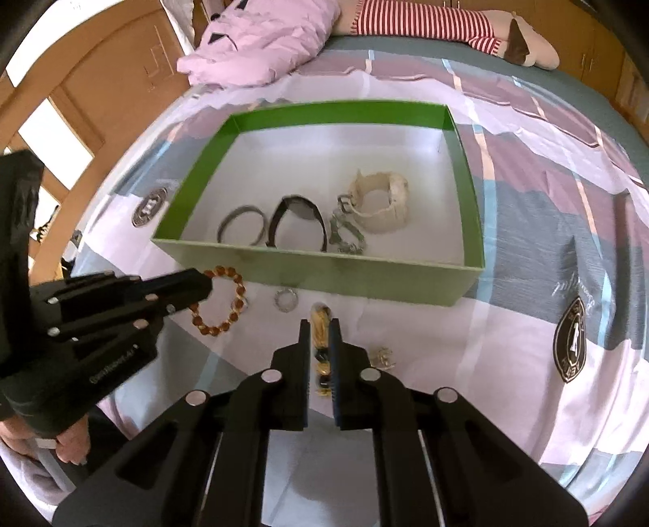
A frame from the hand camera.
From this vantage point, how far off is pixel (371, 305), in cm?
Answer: Looks like 20.6 cm.
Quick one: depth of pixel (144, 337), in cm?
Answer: It's about 8.3 cm away.
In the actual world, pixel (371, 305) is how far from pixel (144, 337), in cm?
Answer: Roughly 17.0 cm in a straight line.
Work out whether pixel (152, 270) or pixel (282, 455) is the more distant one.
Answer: Pixel (152, 270) is further.
